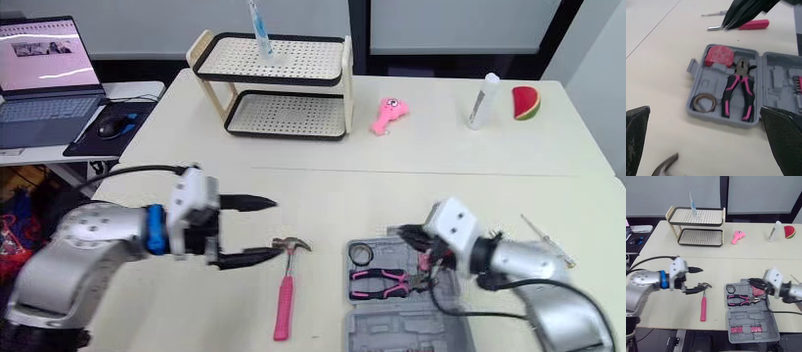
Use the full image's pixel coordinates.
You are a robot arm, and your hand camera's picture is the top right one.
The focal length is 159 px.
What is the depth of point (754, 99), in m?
0.28
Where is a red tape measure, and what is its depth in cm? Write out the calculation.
Location: (718, 54)
Edge pixels: (706, 55), (733, 57)
Span in the image = √((733 − 706)² + (57 − 55)²) = 27 px
True span ≈ 5.8 cm
Depth = focal length × true span / span in the image = 159 × 5.8 / 27 = 34.2 cm
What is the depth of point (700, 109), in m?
0.27
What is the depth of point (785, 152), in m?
0.07
